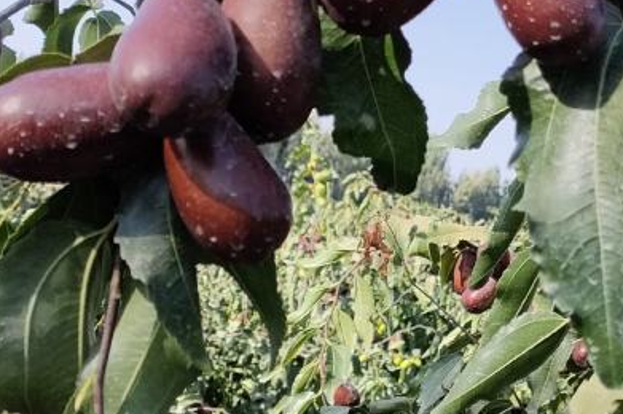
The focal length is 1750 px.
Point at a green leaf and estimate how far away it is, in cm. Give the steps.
Pixel: (591, 196)
Endpoints: (582, 67), (609, 382)
Span in the image = sqrt((609 - 582)**2 + (382 - 67)**2) = 316 px
Physical span ~ 6.1 cm
Distance from the camera = focal length * physical span / span in the image = 1750 * 6.1 / 316 = 33.8 cm
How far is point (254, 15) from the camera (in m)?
0.350
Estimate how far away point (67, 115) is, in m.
0.342
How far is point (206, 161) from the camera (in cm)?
34.4
